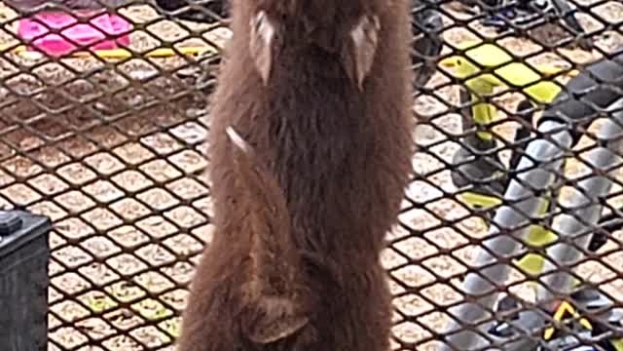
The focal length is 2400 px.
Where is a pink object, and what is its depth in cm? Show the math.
Position in the image: (74, 31)
Opposite edges: (18, 31), (128, 32)
Size in the image = √((128 − 18)² + (32 − 31)²) = 110 px
Actual size ≈ 12.0 cm
Distance from the camera = focal length × actual size / size in the image = 2400 × 12.0 / 110 = 261.8 cm
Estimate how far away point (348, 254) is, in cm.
204.8
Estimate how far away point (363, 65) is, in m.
1.983
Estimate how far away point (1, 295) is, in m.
2.369
